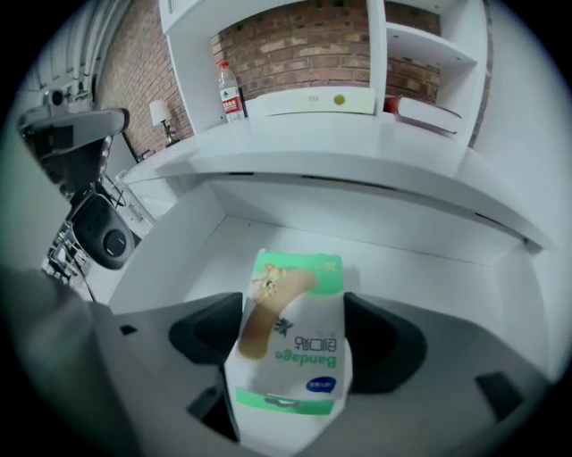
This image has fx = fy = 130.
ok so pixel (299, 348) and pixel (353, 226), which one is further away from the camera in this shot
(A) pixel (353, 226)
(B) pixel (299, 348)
(A) pixel (353, 226)
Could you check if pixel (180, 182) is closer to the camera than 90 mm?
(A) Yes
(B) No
(B) No
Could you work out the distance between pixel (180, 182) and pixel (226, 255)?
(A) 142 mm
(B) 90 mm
(A) 142 mm
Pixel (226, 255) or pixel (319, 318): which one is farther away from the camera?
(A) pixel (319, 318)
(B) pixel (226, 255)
(B) pixel (226, 255)
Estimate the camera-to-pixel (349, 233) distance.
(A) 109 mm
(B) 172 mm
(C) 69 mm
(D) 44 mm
(B) 172 mm
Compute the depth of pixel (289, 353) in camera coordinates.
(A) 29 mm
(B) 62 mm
(B) 62 mm
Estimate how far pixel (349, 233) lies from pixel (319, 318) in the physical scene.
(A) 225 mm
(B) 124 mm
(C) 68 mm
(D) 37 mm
(B) 124 mm
